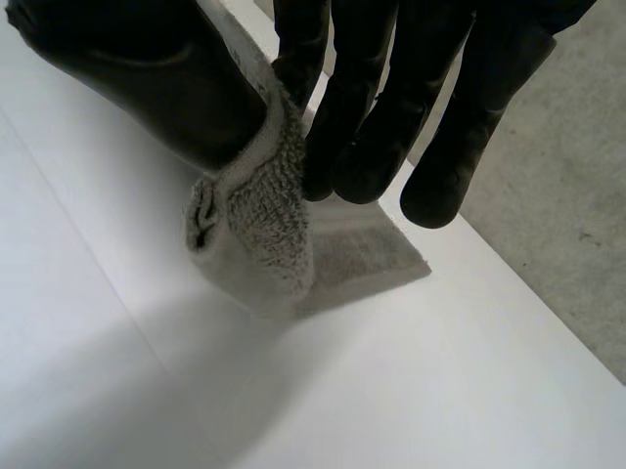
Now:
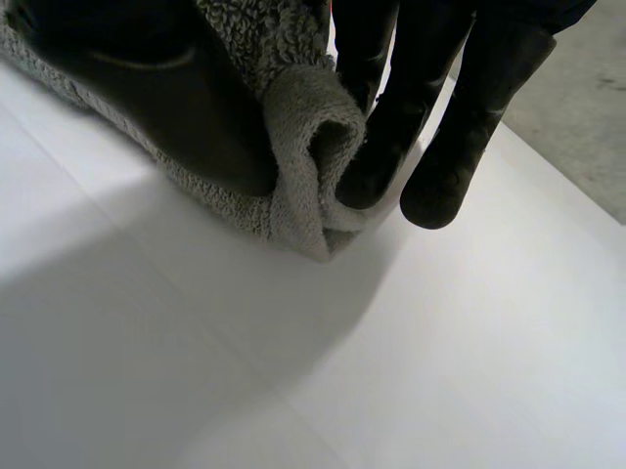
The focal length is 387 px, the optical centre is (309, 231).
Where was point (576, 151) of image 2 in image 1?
[560, 289]
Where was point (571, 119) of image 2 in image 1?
[555, 261]
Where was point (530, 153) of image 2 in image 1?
[517, 286]
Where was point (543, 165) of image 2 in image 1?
[528, 298]
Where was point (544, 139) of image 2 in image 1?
[532, 273]
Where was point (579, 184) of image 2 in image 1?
[562, 317]
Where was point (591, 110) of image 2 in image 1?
[572, 256]
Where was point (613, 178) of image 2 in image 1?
[592, 317]
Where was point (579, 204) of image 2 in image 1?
[556, 340]
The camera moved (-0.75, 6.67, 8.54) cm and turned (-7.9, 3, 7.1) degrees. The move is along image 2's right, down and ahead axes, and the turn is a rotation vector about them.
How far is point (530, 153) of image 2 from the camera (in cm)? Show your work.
Match in image 1: (517, 286)
Lens distortion: small
Without the rotation = (517, 286) rotated by (7.9, -3, -7.1) degrees = (492, 208)
Disparity in y = 208 - 153 = 55 px
Pixels from centre = 208 - 231 = -23 px
Depth = (focal length * move down - pixels from centre * move ahead) / disparity = (387 * 6.67 - (-23) * 8.54) / 55 = (2581.29 - (-196.42)) / 55 = 2777.71 / 55 = 50.5 cm
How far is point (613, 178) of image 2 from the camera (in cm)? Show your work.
Match in image 1: (592, 317)
Lens distortion: small
Without the rotation = (592, 317) rotated by (7.9, -3, -7.1) degrees = (563, 228)
Disparity in x = 563 - 613 = -50 px
Pixels from centre = 563 - 309 = 254 px
Depth = (focal length * move right - pixels from centre * move ahead) / disparity = (387 * (-0.75) - 254 * 8.54) / (-50) = (-290.25 - 2169.16) / (-50) = -2459.41 / (-50) = 49.2 cm
